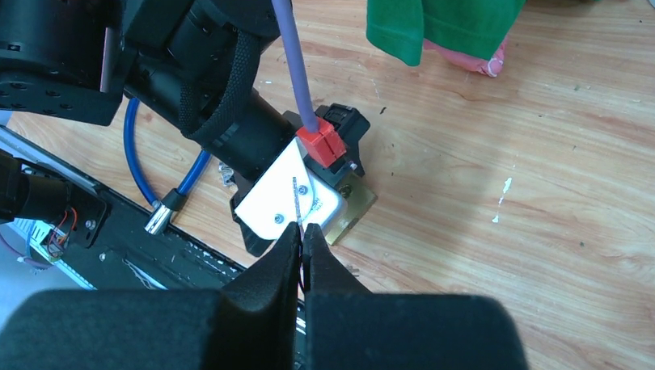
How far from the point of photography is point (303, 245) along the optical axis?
0.386 ft

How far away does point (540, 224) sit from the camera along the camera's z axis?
295mm

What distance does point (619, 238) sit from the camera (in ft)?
0.900

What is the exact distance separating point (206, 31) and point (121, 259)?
392 millimetres

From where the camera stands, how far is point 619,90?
0.295 m

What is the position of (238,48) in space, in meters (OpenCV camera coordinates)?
(-0.046, -0.070, 0.176)

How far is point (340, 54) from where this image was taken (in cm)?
39.9

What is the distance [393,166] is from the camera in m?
0.350

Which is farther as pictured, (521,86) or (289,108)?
(289,108)

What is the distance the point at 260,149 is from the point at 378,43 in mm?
115

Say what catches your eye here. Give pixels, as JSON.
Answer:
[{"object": "thin key", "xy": [297, 200]}]

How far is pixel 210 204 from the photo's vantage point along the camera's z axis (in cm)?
42.0

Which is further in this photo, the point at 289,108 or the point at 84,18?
the point at 289,108

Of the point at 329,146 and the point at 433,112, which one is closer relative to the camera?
the point at 329,146

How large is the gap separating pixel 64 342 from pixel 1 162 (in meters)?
0.540

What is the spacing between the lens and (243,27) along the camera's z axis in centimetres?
16.5

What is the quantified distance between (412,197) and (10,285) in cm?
62.0

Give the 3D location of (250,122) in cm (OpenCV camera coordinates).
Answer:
(-5.2, -4.2, 23.3)
